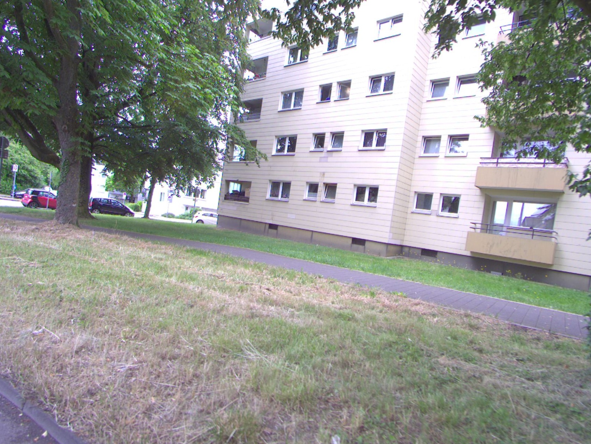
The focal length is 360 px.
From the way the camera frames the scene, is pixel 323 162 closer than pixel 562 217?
No

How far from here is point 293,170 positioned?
21.3 meters

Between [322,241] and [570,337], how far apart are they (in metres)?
14.2

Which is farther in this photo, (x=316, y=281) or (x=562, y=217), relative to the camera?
(x=562, y=217)

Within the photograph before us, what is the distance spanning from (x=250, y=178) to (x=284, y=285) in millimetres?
17614

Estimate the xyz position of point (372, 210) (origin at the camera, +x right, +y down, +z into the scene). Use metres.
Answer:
(3.69, -0.52, 17.51)

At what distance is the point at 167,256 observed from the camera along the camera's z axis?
847 centimetres

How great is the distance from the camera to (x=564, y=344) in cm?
512

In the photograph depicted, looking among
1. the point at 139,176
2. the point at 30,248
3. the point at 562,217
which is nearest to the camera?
the point at 30,248

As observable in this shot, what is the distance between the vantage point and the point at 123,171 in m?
24.2

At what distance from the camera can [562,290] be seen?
39.4 ft

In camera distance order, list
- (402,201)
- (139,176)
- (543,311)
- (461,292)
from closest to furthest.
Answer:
(543,311), (461,292), (402,201), (139,176)

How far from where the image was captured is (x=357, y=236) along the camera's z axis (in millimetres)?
17969

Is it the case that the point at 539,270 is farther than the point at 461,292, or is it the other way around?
the point at 539,270

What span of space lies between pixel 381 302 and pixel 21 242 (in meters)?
7.27

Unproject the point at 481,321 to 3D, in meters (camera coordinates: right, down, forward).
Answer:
(3.16, 1.62, 6.10)

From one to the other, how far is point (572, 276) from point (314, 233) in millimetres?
11375

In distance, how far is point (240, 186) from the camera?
26.9 metres

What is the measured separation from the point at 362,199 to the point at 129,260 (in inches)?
529

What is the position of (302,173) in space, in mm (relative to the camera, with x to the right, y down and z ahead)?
(391, -2649, 20787)

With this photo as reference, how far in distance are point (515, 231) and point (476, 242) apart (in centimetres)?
202

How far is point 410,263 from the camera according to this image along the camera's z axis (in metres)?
15.0

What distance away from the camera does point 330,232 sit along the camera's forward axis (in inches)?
753
